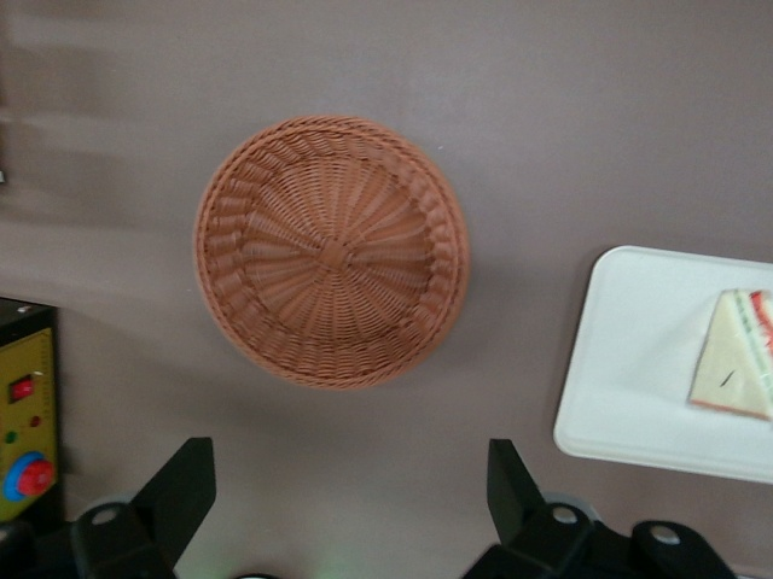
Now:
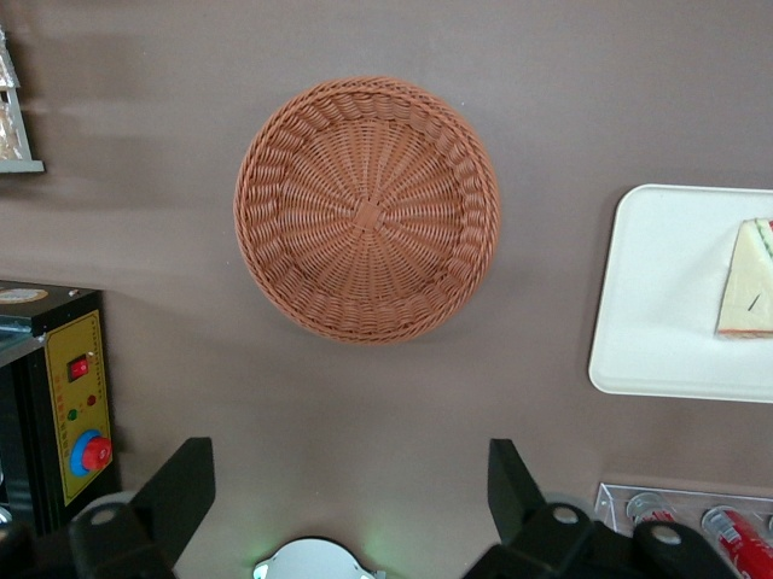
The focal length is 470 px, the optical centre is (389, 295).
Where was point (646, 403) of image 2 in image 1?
[613, 468]
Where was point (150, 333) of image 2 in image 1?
[104, 354]
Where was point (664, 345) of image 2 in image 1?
[635, 411]
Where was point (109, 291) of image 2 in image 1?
[65, 309]
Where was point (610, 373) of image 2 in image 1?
[577, 434]
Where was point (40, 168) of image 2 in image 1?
[1, 178]
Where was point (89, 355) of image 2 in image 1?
[37, 374]
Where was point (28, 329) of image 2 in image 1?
out of view
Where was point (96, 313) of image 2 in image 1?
[47, 331]
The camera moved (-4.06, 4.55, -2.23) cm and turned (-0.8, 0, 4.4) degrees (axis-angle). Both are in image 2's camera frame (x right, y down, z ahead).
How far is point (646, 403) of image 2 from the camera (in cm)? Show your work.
Match in image 1: (613, 468)
Lens distortion: small
With the camera's turn undone = (613, 468) rotated by (0.8, 0, -4.4) degrees = (624, 443)
Disparity in y = 443 - 403 = 40 px
Pixels from centre = 443 - 295 = 148 px
Depth = (focal length × move down - pixels from centre × move ahead) / disparity = (470 × 4.55 - 148 × (-2.23)) / 40 = (2138.5 - (-330.04)) / 40 = 2468.54 / 40 = 61.7 cm
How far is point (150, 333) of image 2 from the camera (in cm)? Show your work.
Match in image 1: (104, 354)
Lens distortion: small
With the camera's turn undone = (104, 354) rotated by (0.8, 0, -4.4) degrees = (110, 369)
Disparity in x = 110 - 150 = -40 px
Pixels from centre = 110 - 389 = -279 px
Depth = (focal length × move right - pixels from centre × move ahead) / disparity = (470 × (-4.06) - (-279) × (-2.23)) / (-40) = (-1908.2 - 622.17) / (-40) = -2530.37 / (-40) = 63.3 cm
